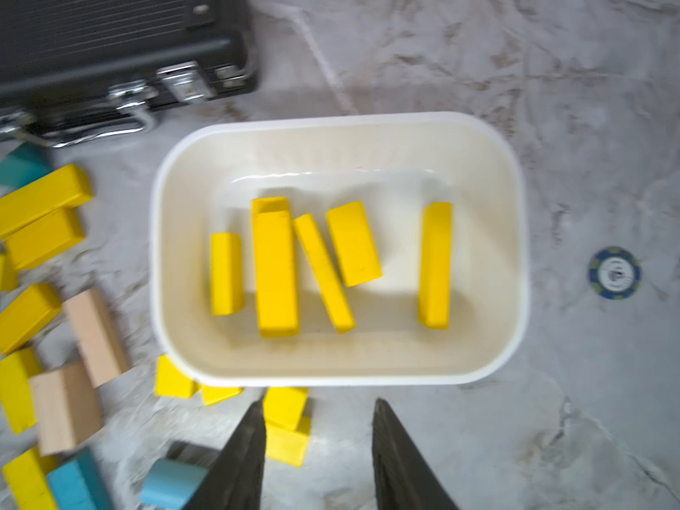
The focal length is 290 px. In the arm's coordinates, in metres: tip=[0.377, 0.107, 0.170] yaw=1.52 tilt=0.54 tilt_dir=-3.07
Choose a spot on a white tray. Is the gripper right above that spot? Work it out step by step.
White tray: at (337, 373)
Spot straight below the gripper: (334, 331)
Gap right in the picture ≈ 0.004 m
Gap up in the picture ≈ -0.016 m
Picture right, in the arm's axes = (cos(yaw), sin(yaw)) = (cos(1.52), sin(1.52)) = (0.051, 0.999)
Picture up, in the arm's axes = (-sin(yaw), cos(yaw)) = (-0.999, 0.051)
Move = gap right · picture right + gap up · picture up = 0.004 · (0.051, 0.999) + (-0.016) · (-0.999, 0.051) = (0.016, 0.003) m
New position = tip + move = (0.377, 0.107) + (0.016, 0.003) = (0.393, 0.110) m
Distance to move = √(0.016² + 0.003²) = 0.016 m
Lined up (within 0.02 m)? 0.016 < 0.02, so yes
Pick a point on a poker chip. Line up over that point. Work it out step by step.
Poker chip: at (615, 273)
Spot straight below the gripper: (334, 331)
Gap right in the picture ≈ 0.231 m
Gap up in the picture ≈ 0.047 m
Picture right, in the arm's axes = (cos(yaw), sin(yaw)) = (cos(1.52), sin(1.52)) = (0.051, 0.999)
Picture up, in the arm's axes = (-sin(yaw), cos(yaw)) = (-0.999, 0.051)
Move = gap right · picture right + gap up · picture up = 0.231 · (0.051, 0.999) + 0.047 · (-0.999, 0.051) = (-0.035, 0.233) m
New position = tip + move = (0.377, 0.107) + (-0.035, 0.233) = (0.342, 0.340) m
Distance to move = √((-0.035)² + 0.233²) = 0.236 m
Lined up before moving (within 0.02 m)? 0.236 ≥ 0.02, so no
